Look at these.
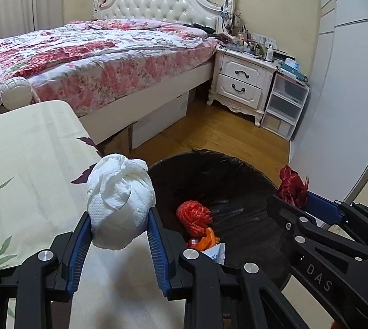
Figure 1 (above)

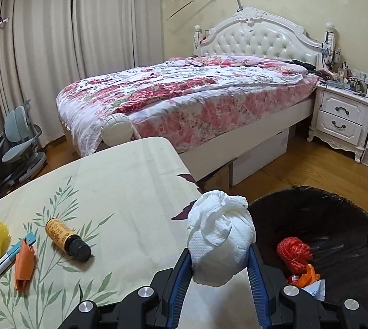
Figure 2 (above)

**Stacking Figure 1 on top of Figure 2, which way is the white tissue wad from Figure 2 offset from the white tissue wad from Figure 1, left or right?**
right

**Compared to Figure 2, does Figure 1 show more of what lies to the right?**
yes

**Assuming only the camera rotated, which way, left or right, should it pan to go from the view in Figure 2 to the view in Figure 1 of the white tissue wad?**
right

